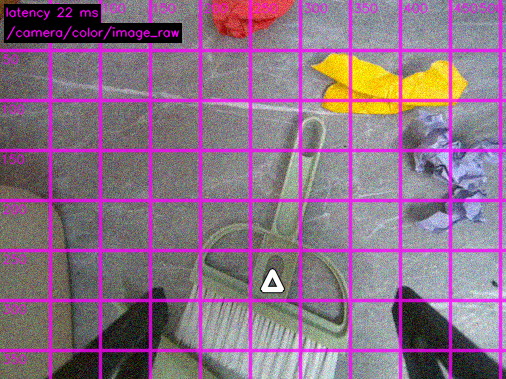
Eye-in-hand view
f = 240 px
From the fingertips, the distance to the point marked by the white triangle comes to 7.2cm.
